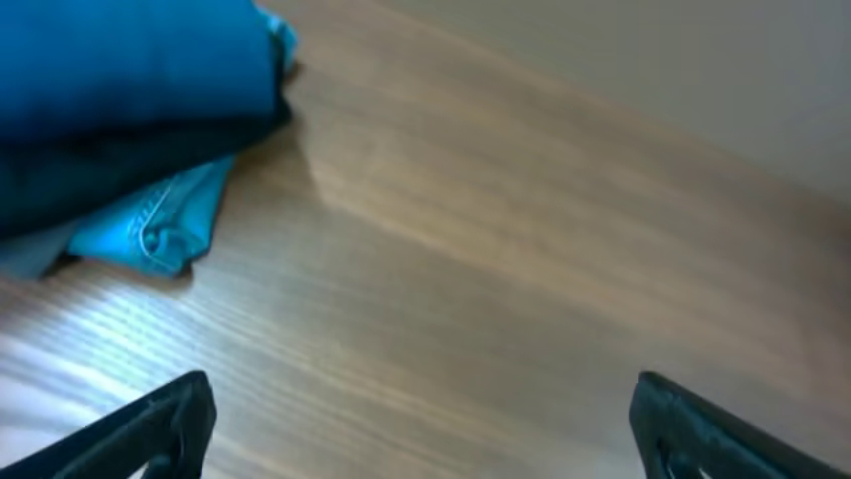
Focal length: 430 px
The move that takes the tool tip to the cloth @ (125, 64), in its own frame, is 18.3cm to the left, 5.4cm up and 20.9cm forward.
